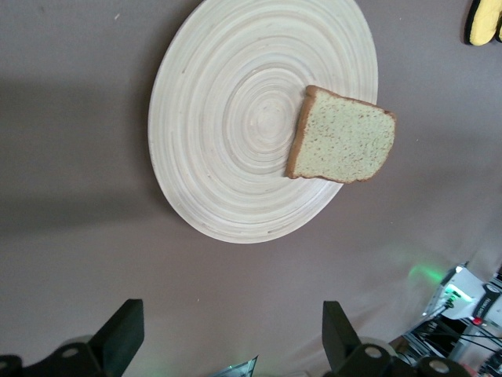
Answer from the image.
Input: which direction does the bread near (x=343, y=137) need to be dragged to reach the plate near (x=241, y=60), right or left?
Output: left
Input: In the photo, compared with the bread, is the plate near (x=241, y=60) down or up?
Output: up
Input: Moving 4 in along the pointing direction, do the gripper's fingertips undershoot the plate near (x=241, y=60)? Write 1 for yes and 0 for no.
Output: 1
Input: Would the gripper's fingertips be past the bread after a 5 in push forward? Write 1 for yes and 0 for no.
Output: 0
